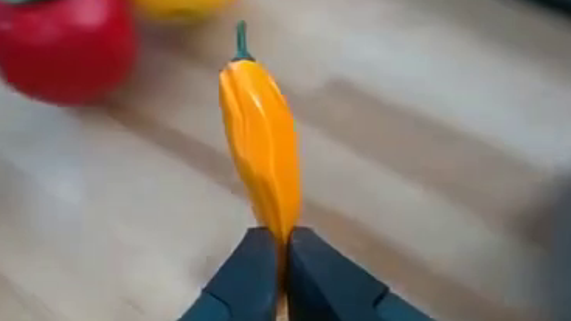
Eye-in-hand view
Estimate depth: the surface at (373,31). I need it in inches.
9.4 inches from the camera.

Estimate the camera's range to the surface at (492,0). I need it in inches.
I'd estimate 9.3 inches.

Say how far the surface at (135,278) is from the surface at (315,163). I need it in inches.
That's roughly 3.8 inches.

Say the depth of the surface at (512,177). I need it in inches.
It's roughly 8.6 inches from the lens.

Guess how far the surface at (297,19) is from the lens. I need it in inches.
About 9.6 inches from the camera.

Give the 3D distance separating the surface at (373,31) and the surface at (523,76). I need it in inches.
It's about 2.7 inches.

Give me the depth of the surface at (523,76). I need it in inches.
The camera is 9.0 inches from the surface at (523,76).

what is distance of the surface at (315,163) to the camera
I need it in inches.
It's roughly 8.9 inches from the lens.

